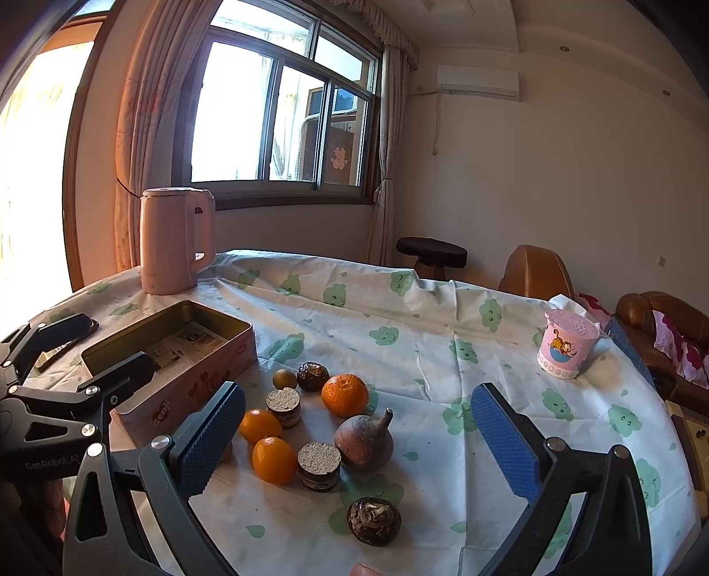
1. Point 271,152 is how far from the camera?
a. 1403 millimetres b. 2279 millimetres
a. 1403 millimetres
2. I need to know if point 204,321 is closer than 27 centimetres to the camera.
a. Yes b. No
b. No
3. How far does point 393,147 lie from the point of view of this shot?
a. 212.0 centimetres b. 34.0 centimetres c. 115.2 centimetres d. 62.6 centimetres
a. 212.0 centimetres
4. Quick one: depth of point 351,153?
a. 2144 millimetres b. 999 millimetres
a. 2144 millimetres
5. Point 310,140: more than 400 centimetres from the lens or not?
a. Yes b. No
b. No
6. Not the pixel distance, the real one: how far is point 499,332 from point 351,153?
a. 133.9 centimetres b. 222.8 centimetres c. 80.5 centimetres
b. 222.8 centimetres
